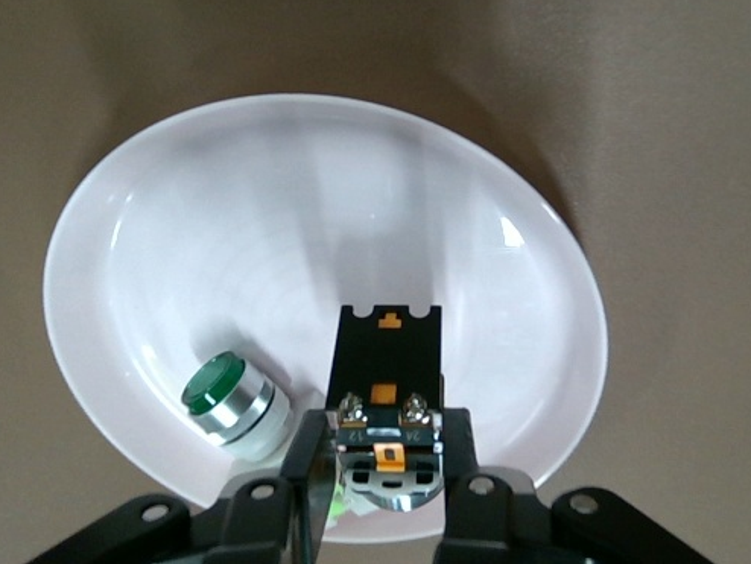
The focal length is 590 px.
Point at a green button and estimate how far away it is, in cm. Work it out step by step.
Position in the image: (216, 379)
Edge pixels: (187, 408), (237, 358)
Size in pixels = √((237 - 187)² + (408 - 358)²) = 71 px
True size ≈ 2.2 cm
Depth = focal length · true size / size in pixels = 590 · 2.2 / 71 = 18.3 cm
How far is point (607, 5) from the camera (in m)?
0.153
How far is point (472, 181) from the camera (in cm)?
16.7
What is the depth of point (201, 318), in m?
0.199
